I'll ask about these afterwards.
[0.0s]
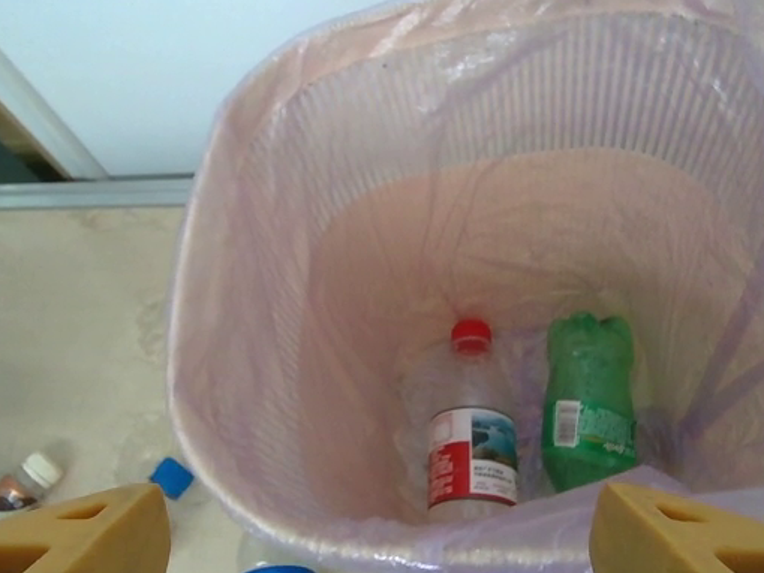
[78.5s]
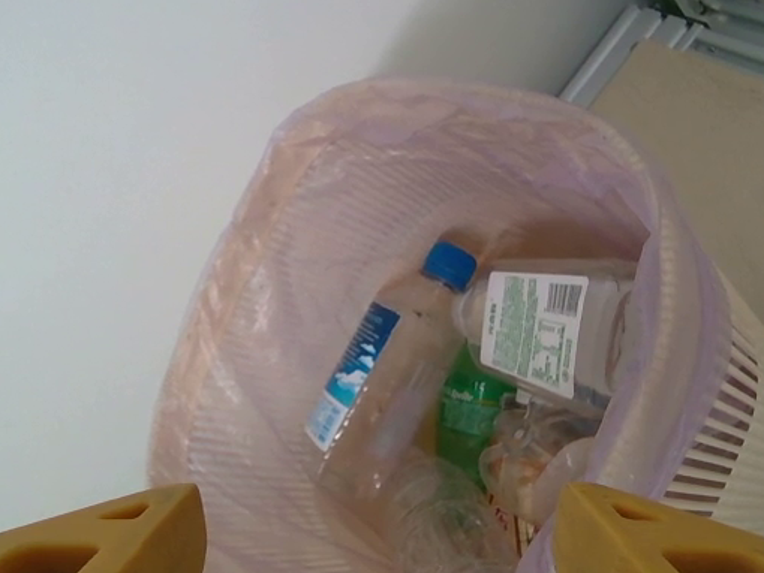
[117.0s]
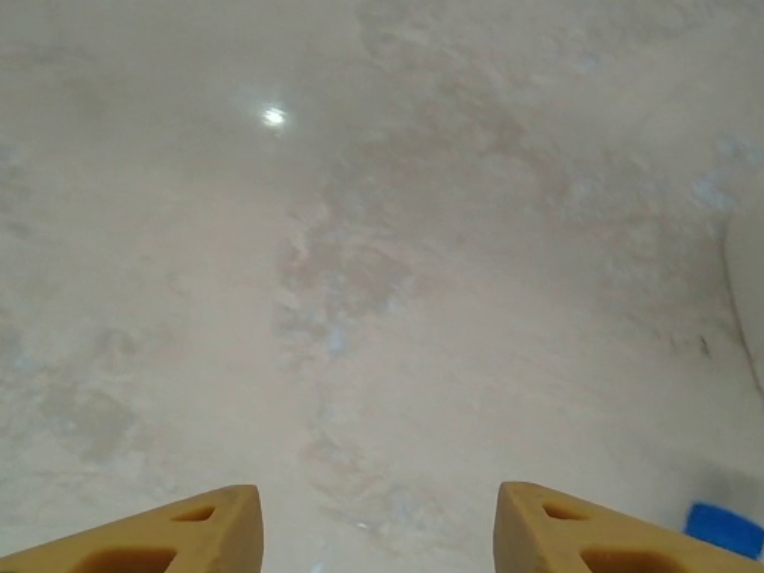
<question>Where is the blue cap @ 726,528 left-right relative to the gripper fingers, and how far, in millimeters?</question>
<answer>Approximately 160 millimetres right.</answer>
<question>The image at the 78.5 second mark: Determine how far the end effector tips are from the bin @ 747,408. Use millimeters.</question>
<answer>About 171 millimetres straight-line.</answer>
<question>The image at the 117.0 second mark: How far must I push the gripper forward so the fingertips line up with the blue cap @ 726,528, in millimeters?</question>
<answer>That'd be 126 millimetres.</answer>
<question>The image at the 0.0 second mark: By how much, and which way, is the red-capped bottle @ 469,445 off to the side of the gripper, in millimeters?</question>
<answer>Roughly 59 millimetres right.</answer>
